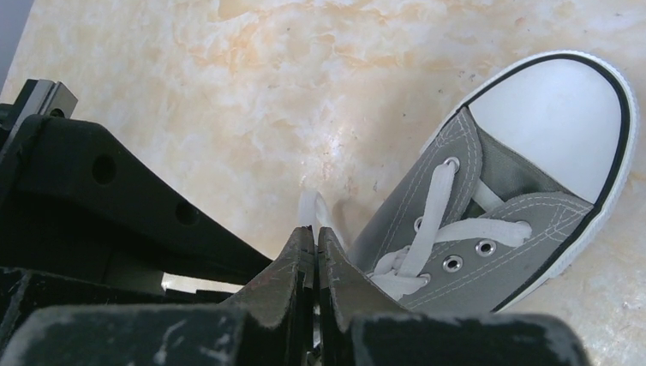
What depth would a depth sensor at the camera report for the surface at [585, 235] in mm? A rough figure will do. about 167 mm
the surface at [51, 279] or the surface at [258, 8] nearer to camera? the surface at [51, 279]
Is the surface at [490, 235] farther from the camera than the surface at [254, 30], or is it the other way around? the surface at [254, 30]
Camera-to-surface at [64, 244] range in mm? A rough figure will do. about 102 mm
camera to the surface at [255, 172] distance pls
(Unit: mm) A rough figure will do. about 288 mm
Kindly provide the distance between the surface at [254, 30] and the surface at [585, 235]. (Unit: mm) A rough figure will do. about 265 mm
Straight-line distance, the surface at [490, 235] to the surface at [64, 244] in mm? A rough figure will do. about 153 mm
